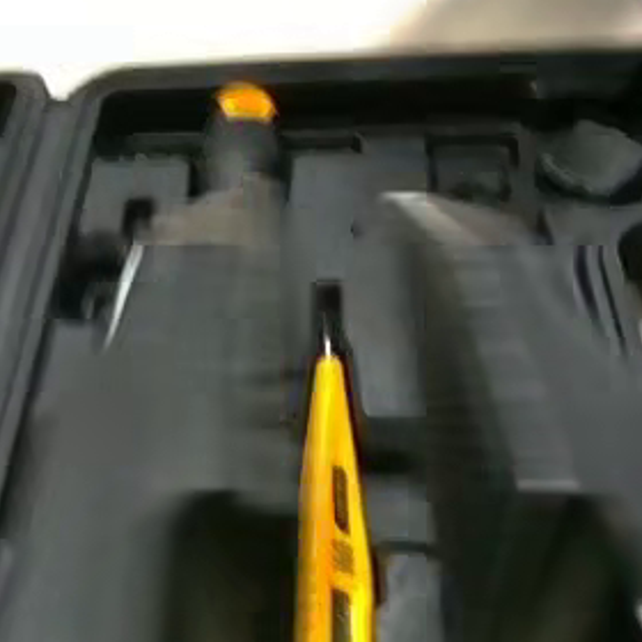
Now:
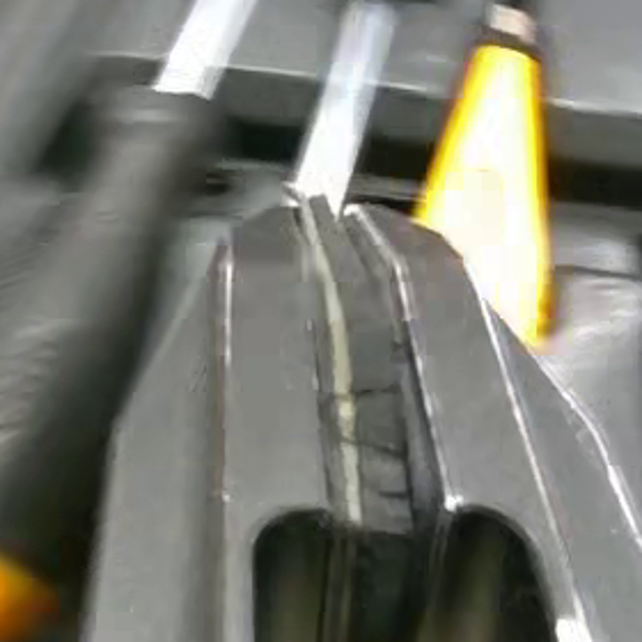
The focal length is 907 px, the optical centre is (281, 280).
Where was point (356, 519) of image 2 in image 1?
out of view
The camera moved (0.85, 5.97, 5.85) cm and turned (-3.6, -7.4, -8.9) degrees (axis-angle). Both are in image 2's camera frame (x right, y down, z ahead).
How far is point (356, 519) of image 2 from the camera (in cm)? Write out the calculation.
In image 1: out of view, so can't triangulate
Depth by eye ~ 6.0 cm
